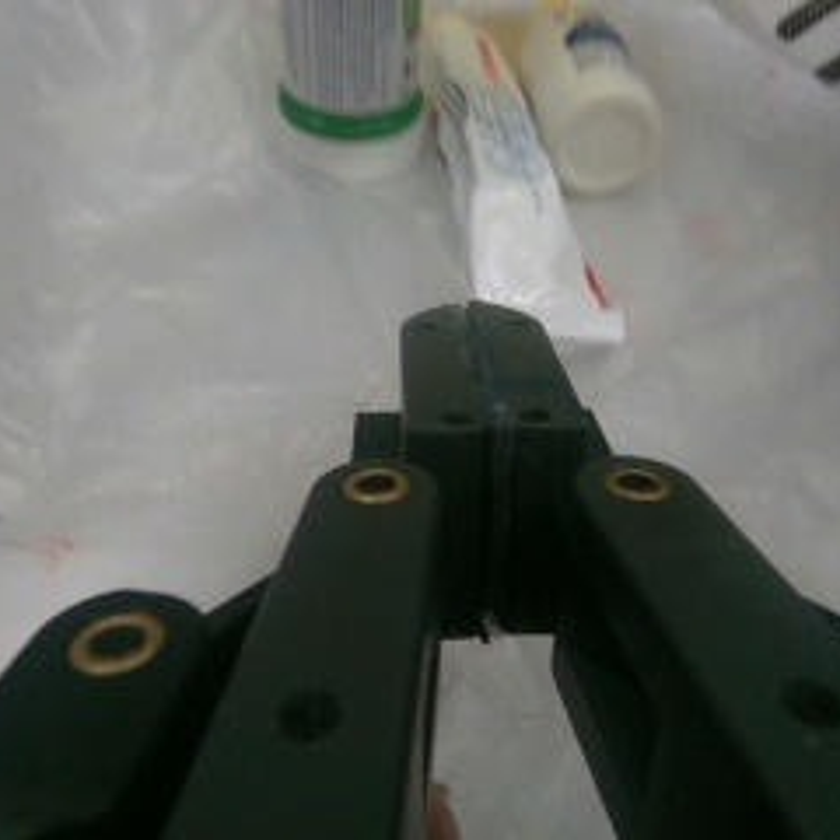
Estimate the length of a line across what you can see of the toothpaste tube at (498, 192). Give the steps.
True size: about 2.5 cm
Edges: (457, 211), (550, 169)
Size in pixels = sqrt((550 - 457)^2 + (211 - 169)^2) = 102 px
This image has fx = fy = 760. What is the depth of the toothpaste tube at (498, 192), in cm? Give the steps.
Depth = focal length * true size / size in pixels = 760 * 2.5 / 102 = 18.6 cm
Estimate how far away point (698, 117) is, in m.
0.235
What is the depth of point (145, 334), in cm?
15.9
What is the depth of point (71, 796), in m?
0.047
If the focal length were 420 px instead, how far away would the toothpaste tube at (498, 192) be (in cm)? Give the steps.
Depth = focal length * true size / size in pixels = 420 * 2.5 / 102 = 10.3 cm
